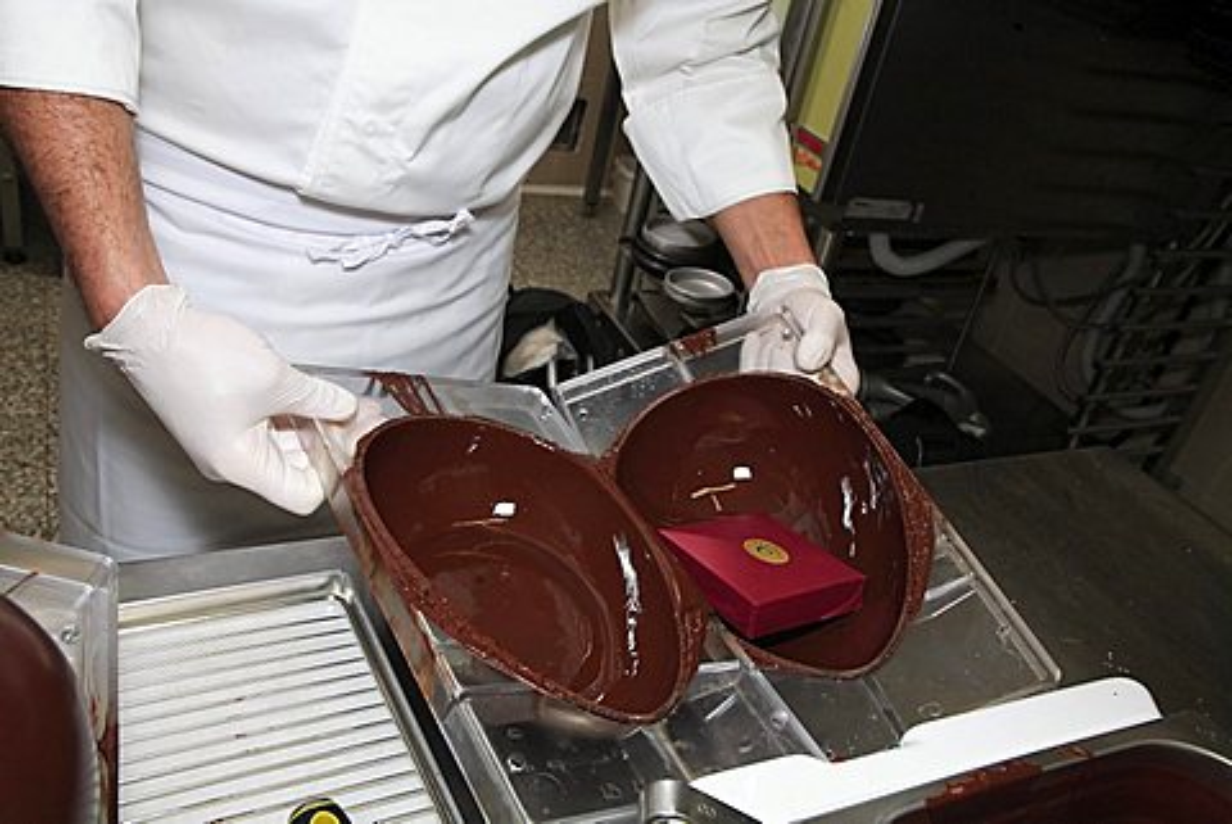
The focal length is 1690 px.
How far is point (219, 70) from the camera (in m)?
1.266
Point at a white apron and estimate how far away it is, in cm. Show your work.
Location: (296, 311)
Edges: (60, 491), (517, 198)
Apparent size = sqrt((517 - 60)^2 + (491 - 198)^2) = 543 px
True size ≈ 46.6 cm
Depth = focal length * true size / apparent size = 1690 * 46.6 / 543 = 145.0 cm
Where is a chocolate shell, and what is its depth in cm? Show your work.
Location: (530, 563)
Edges: (365, 437), (689, 681)
Apparent size = sqrt((689 - 365)^2 + (681 - 437)^2) = 406 px
True size ≈ 27.2 cm
Depth = focal length * true size / apparent size = 1690 * 27.2 / 406 = 113.2 cm
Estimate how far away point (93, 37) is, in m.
1.108
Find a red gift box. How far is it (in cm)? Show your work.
Location: (766, 573)
Edges: (660, 532), (858, 607)
Apparent size = sqrt((858 - 660)^2 + (607 - 532)^2) = 212 px
True size ≈ 14.4 cm
Depth = focal length * true size / apparent size = 1690 * 14.4 / 212 = 114.8 cm
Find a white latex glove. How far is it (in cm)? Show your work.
Location: (222, 394)
Edges: (121, 309), (322, 491)
Apparent size = sqrt((322 - 121)^2 + (491 - 309)^2) = 271 px
True size ≈ 18.2 cm
Depth = focal length * true size / apparent size = 1690 * 18.2 / 271 = 113.5 cm
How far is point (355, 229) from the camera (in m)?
1.398
